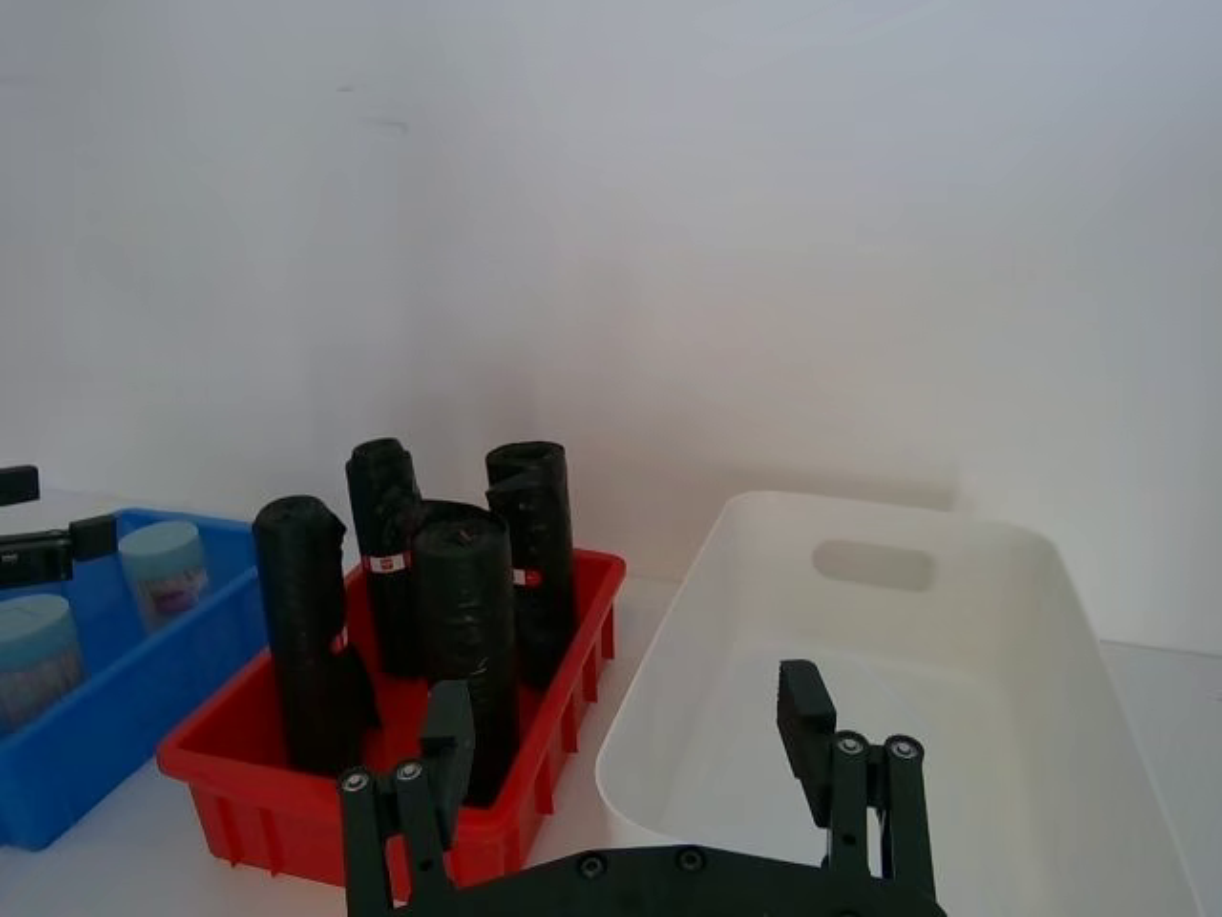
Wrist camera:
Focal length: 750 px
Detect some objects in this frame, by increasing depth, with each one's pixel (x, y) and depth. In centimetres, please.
black garbage bag roll: [461, 553], 33.8 cm
red plastic basket: [252, 809], 34.7 cm
black garbage bag roll: [325, 690], 39.3 cm
blue plastic basket: [138, 686], 42.1 cm
black garbage bag roll: [527, 490], 42.9 cm
black garbage bag roll: [386, 501], 45.2 cm
white plastic bin: [969, 639], 48.2 cm
clear plastic jar: [163, 562], 50.5 cm

